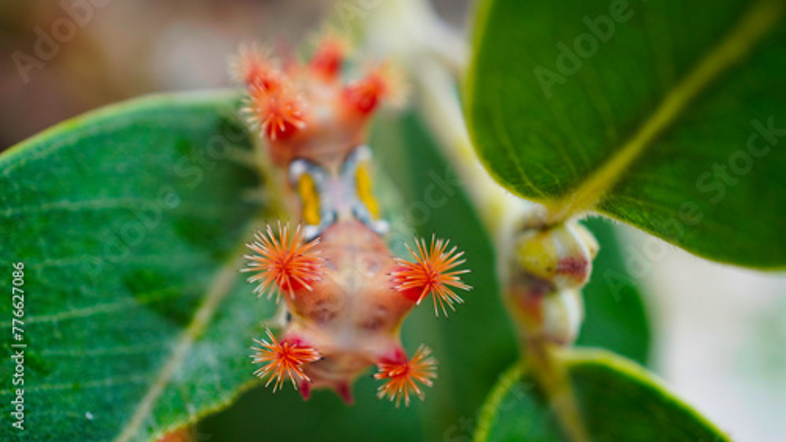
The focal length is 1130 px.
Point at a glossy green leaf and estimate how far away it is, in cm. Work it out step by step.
Pixel: (598, 405)
Opposite edges: (488, 401), (727, 439)
Size in pixels = √((727 - 488)² + (439 - 401)²) = 242 px
Physical size ≈ 1.5 cm
Distance = focal length × physical size / size in pixels = 1130 × 1.5 / 242 = 7.0 cm
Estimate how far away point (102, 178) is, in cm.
6.6
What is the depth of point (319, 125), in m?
0.068
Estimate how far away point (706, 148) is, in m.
0.053
